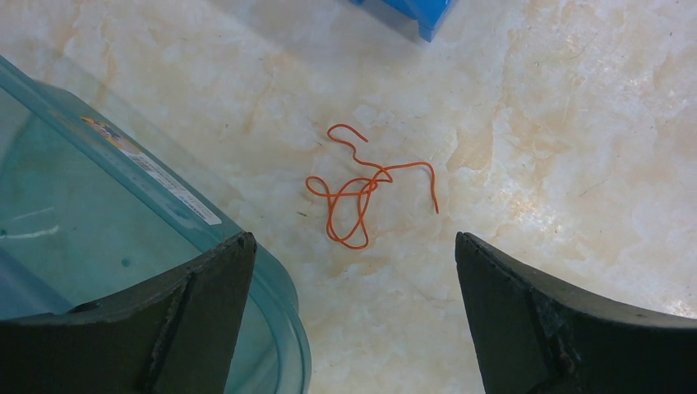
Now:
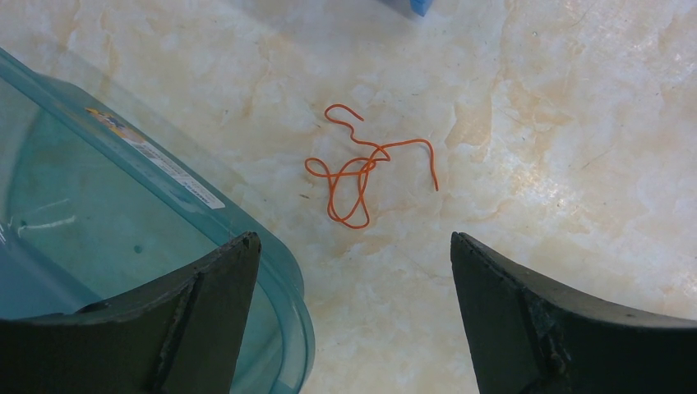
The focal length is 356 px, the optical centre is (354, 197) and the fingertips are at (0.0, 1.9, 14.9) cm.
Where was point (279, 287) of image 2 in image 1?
[274, 303]
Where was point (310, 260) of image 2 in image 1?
[305, 279]
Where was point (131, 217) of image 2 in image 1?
[120, 229]
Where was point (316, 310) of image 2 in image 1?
[309, 330]
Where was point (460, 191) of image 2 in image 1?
[460, 214]
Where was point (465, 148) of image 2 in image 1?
[466, 172]
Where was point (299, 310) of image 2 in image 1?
[295, 327]
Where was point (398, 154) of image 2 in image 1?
[399, 175]
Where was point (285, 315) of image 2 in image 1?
[280, 332]
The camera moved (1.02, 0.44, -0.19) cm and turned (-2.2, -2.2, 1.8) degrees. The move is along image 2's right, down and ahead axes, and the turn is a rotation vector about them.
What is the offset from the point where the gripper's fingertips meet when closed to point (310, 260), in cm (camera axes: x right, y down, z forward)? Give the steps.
Same point in image 1: (305, 279)
Lens distortion: small
Corrected for the turn = (305, 279) rotated by (2.2, 2.2, -1.8) degrees = (322, 266)
Shift in x = 322 - 310 = 12 px
Pixels from centre = 322 - 354 = -32 px
Depth = (focal length × move right - pixels from centre × move ahead) / shift = (356 × 1.02 - (-32) × (-0.19)) / 12 = (363.12 - 6.08) / 12 = 357.04 / 12 = 29.8 cm
Right of the camera = (x - centre x) × depth / focal length = (310 - 354) × 29.8 / 356 = -3.7 cm
Down from the camera = (y - centre y) × depth / focal length = (260 - 197) × 29.8 / 356 = 5.3 cm
Offset = (right, down, depth) - fingertips = (-3.7, 5.3, 29.8) - (0.0, 1.9, 14.9) = (-3.7, 3.4, 14.9) cm
Between the fingers? no
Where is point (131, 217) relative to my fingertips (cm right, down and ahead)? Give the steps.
Same point in image 1: (120, 229)
Lens distortion: small
Corrected for the turn = (120, 229) rotated by (2.2, 2.2, -1.8) degrees = (141, 222)
Shift in x = 141 - 131 = 10 px
Pixels from centre = 141 - 354 = -213 px
Depth = (focal length × move right - pixels from centre × move ahead) / shift = (356 × 1.02 - (-213) × (-0.19)) / 10 = (363.12 - 40.47) / 10 = 322.65 / 10 = 32.3 cm
Right of the camera ≈ -20.5 cm
Down from the camera ≈ 1.8 cm
Offset = (right, down, depth) - fingertips = (-20.5, 1.8, 32.3) - (0.0, 1.9, 14.9) = (-20.5, -0.1, 17.4) cm
Between the fingers? no
